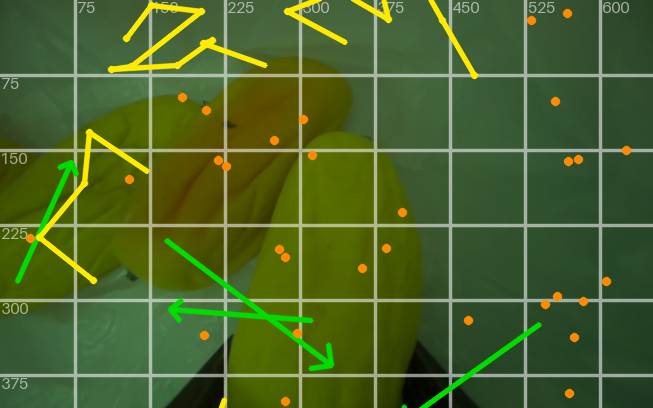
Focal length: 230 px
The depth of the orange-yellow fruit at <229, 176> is 9.4 cm.
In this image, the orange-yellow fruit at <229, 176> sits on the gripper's left.
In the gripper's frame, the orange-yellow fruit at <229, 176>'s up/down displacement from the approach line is 5.8 cm up.
